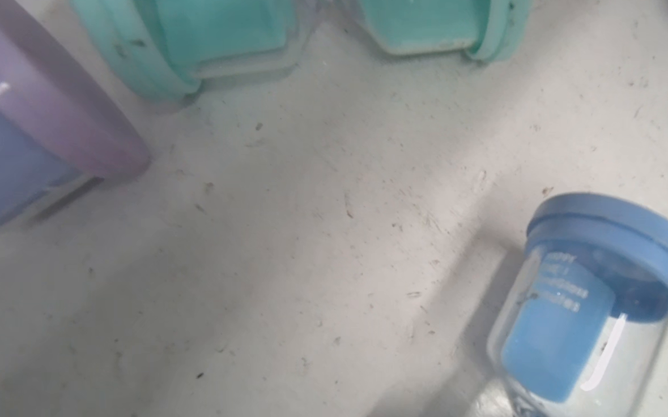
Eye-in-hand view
The image puts the spot at (335, 249) at a depth of 11.7 cm.
Measured point to point, the spot at (311, 202) and the white tabletop at (272, 284) are 2.6 cm apart.
The camera sees the white tabletop at (272, 284) at a depth of 11.7 cm.
The depth at the spot at (498, 287) is 10.9 cm.
The estimated distance from the spot at (498, 287) to the spot at (475, 287) is 0.7 cm.
The z-distance from the camera to the spot at (66, 389) is 11.4 cm.
